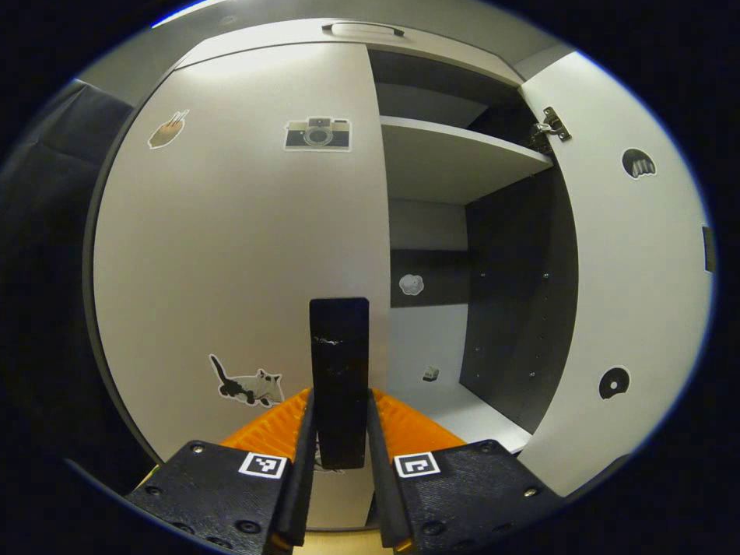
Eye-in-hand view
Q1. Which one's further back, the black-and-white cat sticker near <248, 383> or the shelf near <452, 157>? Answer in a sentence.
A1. Ranking the black-and-white cat sticker near <248, 383> and the shelf near <452, 157> by depth, the farther comes out as the shelf.

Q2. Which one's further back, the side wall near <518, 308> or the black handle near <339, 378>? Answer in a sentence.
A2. Ranking the side wall near <518, 308> and the black handle near <339, 378> by depth, the farther comes out as the side wall.

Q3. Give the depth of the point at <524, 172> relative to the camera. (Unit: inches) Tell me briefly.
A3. The depth of the point at <524, 172> is 9.6 inches.

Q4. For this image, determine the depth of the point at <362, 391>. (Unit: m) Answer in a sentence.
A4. The z-distance from the camera to the point at <362, 391> is 0.119 meters.

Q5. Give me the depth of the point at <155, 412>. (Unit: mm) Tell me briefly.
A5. The point at <155, 412> sits 118 millimeters from the camera.

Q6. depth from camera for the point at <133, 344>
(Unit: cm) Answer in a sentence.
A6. Measured from the camera, the point at <133, 344> is 11.6 centimeters away.

